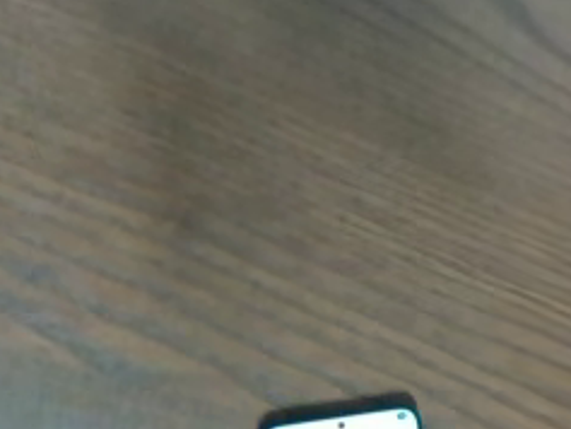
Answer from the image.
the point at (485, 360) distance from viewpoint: 37 cm.
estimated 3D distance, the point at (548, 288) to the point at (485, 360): 5 cm.
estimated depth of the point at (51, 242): 33 cm.
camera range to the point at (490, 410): 36 cm.
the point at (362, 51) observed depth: 38 cm.
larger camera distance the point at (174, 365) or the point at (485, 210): The point at (485, 210).
